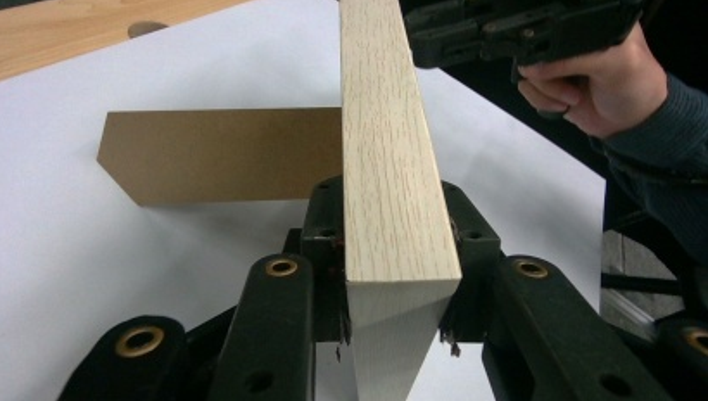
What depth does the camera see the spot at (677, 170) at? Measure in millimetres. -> Somewhere near 276 millimetres.
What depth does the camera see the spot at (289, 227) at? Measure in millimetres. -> Somewhere near 282 millimetres.
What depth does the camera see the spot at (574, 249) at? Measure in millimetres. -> Somewhere near 393 millimetres.
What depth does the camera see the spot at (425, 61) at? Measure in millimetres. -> Somewhere near 239 millimetres.
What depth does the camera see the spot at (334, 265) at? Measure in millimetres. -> Somewhere near 83 millimetres.
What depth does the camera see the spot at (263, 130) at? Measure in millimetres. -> Somewhere near 225 millimetres.
